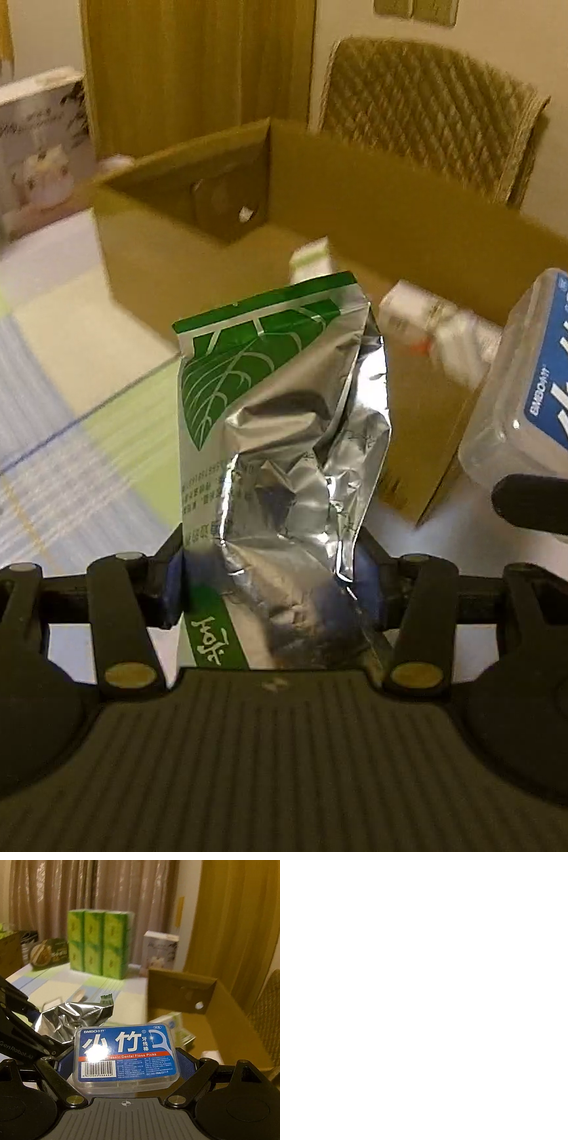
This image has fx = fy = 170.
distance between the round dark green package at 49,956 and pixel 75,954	0.136 meters
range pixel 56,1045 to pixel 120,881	1.616 meters
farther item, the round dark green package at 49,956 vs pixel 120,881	pixel 120,881
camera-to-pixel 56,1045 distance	0.160 meters
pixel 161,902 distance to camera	1.358 meters
